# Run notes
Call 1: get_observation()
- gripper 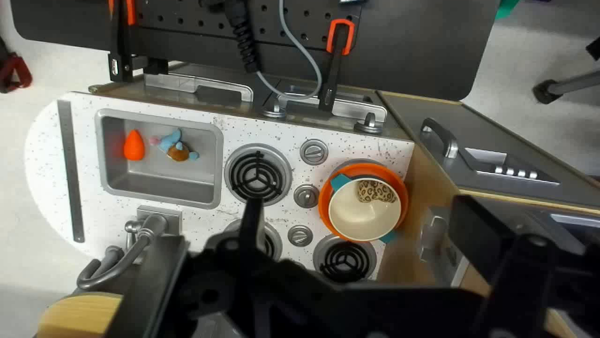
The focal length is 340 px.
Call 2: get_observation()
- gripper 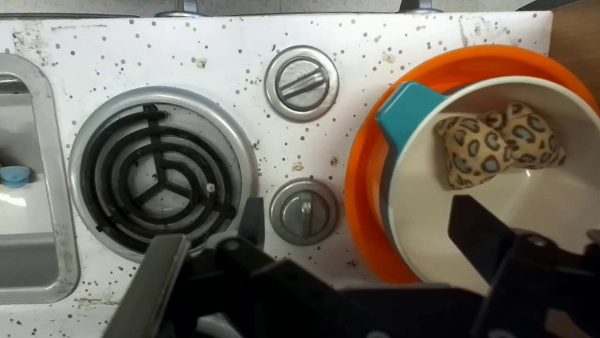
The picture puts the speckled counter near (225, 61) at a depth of 24.4cm.
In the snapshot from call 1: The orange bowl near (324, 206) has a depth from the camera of 63.3cm.
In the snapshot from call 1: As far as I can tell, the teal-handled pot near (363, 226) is 65.5cm from the camera.
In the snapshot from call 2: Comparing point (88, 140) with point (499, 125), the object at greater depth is point (88, 140).
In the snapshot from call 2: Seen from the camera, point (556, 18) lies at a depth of 24.3cm.
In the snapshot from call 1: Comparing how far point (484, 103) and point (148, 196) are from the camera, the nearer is point (148, 196).
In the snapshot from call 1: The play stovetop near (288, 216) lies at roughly 71.8cm from the camera.
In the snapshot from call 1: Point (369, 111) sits 69.9cm from the camera.
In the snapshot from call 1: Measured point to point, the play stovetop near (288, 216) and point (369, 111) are 27.2cm apart.
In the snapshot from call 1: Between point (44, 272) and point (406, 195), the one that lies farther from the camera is point (44, 272).
